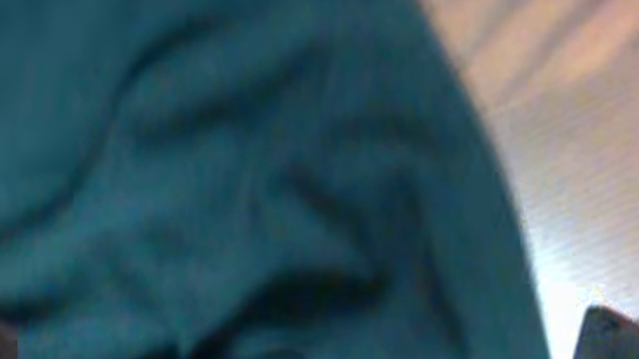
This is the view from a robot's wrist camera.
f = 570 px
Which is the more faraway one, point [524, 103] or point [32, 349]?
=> Point [32, 349]
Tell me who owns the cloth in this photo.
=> Can't tell from the photo.
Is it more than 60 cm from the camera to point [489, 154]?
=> Nope
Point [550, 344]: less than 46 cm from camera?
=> Yep
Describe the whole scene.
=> Dark teal fabric with deep, shadowed folds fills most of the blurry view. To its right is a pale, greyish surface with a bright glare, turning pinkish-tan with darker streaks toward the top corner. Dark shapes, probably the gripper's tips, poke in at the bottom corners.
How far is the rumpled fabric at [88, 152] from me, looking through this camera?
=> 25.4 cm
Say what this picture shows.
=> A blurry close-up of wrinkled dark teal fabric lying on a lighter surface.
